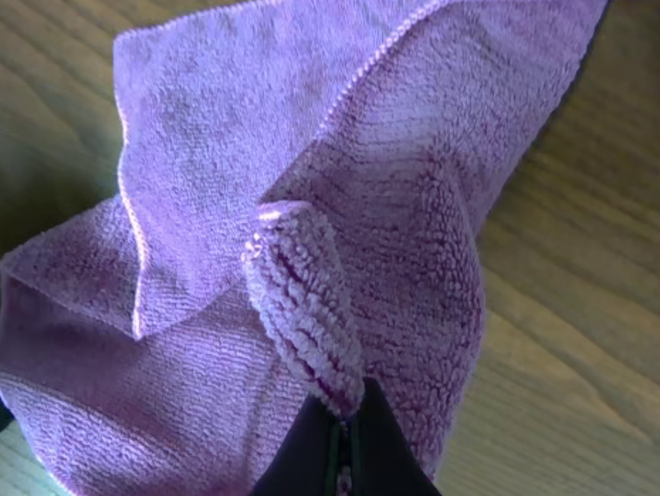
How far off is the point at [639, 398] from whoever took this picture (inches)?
approximately 7.7 inches
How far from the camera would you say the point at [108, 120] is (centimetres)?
approximately 20.1 centimetres
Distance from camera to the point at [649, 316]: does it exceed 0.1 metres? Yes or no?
yes
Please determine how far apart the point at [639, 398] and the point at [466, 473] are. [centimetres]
approximately 8.3 centimetres
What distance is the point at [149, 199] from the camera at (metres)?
approximately 0.188 metres
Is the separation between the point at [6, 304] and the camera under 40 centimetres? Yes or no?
yes
